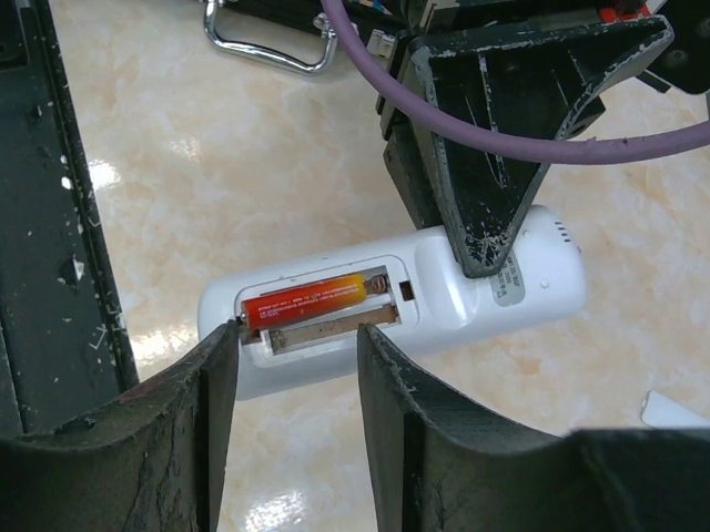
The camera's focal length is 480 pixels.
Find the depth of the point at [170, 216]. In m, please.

0.33 metres

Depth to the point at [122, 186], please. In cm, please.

33 centimetres

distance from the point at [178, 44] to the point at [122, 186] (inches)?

5 inches

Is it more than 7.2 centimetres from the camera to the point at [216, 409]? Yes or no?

Yes

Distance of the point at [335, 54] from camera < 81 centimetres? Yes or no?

Yes

